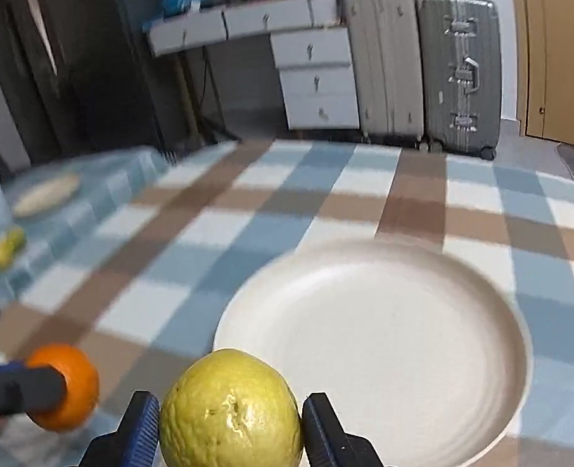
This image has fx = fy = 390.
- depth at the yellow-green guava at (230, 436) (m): 0.092
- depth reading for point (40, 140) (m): 2.427
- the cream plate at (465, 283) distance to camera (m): 0.263
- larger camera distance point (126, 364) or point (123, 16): point (123, 16)
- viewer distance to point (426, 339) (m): 0.242
